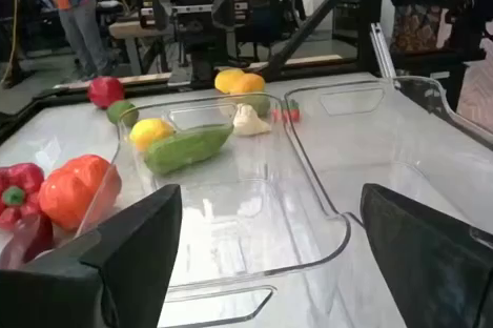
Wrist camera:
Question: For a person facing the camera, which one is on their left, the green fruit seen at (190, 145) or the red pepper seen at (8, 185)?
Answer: The green fruit

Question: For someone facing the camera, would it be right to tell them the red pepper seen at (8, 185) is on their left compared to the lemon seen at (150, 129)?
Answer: No

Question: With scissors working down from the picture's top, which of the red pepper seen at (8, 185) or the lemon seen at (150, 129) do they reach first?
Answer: The lemon

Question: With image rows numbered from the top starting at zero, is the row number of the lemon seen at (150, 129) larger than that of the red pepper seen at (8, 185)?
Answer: No

